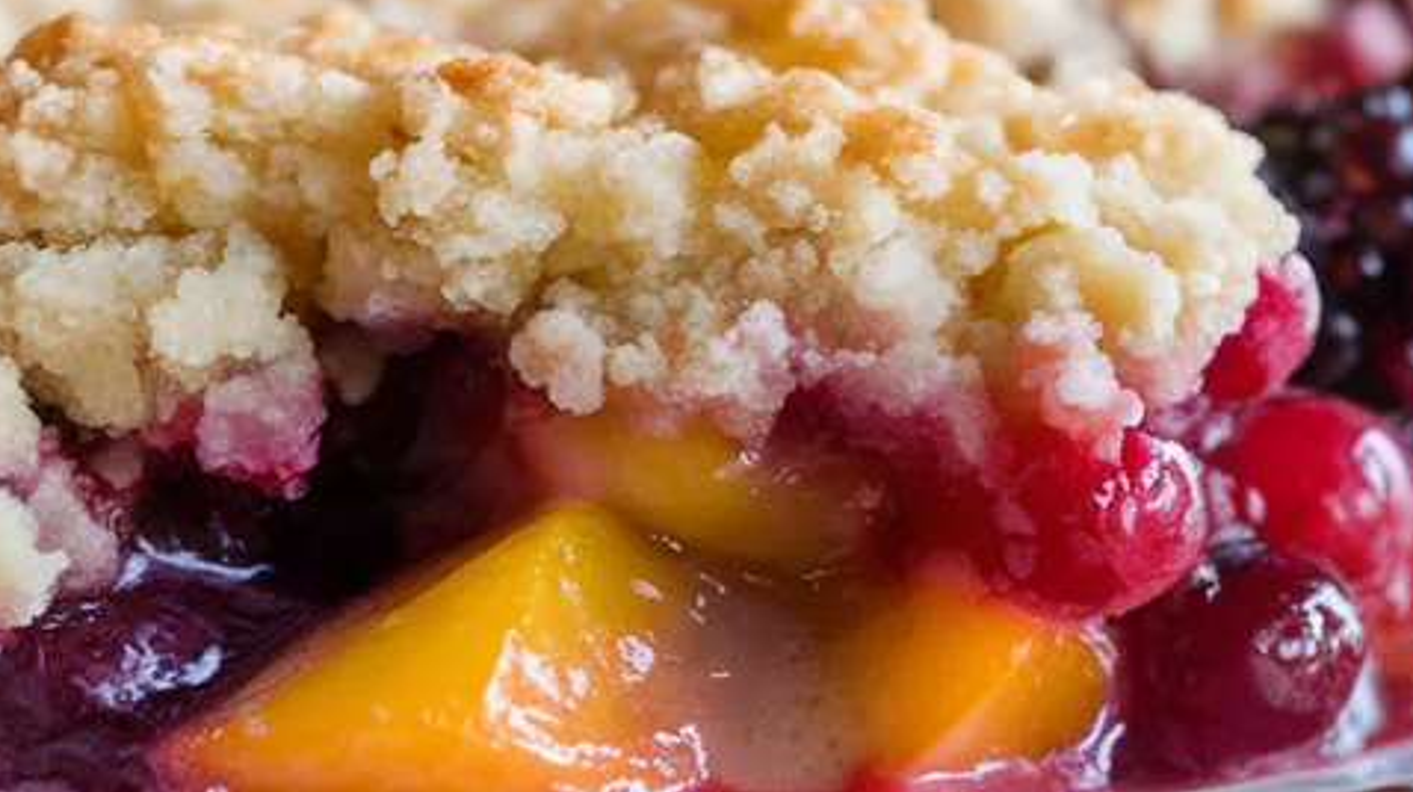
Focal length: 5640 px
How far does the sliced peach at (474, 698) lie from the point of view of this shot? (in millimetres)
252mm.

